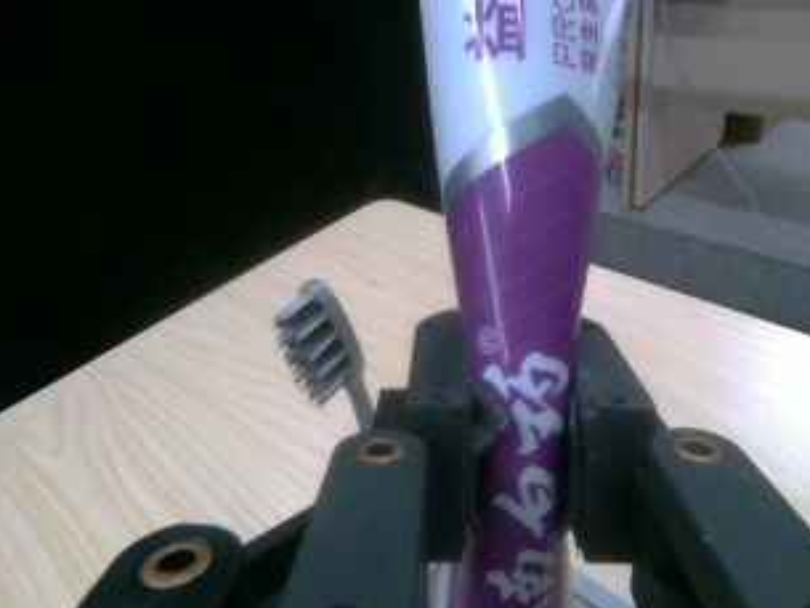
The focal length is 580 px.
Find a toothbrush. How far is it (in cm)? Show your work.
Pixel: (320, 343)
Edge pixels: (296, 376), (358, 345)
Size in pixels = √((358 - 296)² + (376 - 345)²) = 69 px
Real size ≈ 1.7 cm
Distance = focal length · real size / size in pixels = 580 · 1.7 / 69 = 14.3 cm
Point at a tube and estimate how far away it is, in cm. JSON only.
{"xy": [524, 54], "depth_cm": 7.6}
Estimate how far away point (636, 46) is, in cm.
142.5
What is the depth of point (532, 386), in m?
0.079
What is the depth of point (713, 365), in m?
0.354
